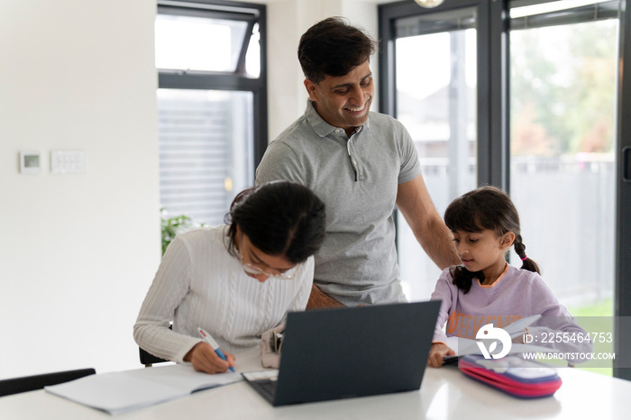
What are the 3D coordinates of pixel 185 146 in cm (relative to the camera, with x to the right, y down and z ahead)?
(-73, -36, 402)

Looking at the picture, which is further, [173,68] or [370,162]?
[173,68]

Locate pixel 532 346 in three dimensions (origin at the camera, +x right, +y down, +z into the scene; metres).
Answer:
(0.50, 0.32, 1.67)

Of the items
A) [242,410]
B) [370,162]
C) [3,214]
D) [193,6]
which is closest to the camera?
[242,410]

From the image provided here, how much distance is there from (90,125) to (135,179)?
323mm

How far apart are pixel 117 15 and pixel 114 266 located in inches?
45.5

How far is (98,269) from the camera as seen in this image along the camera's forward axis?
3.29 m

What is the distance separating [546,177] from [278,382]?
245 centimetres

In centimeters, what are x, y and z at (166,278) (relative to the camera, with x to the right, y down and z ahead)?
(-34, 16, 166)

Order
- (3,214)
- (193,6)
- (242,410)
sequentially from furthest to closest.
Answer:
(193,6)
(3,214)
(242,410)

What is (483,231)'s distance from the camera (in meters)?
1.93

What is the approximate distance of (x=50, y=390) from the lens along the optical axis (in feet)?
4.81

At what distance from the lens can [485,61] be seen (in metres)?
3.54

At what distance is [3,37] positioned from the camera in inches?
118

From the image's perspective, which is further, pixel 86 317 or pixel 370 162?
pixel 86 317

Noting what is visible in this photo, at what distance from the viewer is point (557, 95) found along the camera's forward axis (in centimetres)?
332

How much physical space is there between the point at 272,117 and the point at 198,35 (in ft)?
2.02

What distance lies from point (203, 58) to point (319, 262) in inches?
91.7

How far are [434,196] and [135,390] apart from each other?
9.07 ft

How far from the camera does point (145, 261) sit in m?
3.44

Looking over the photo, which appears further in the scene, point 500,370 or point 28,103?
point 28,103

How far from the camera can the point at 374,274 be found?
202cm

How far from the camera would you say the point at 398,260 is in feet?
13.9
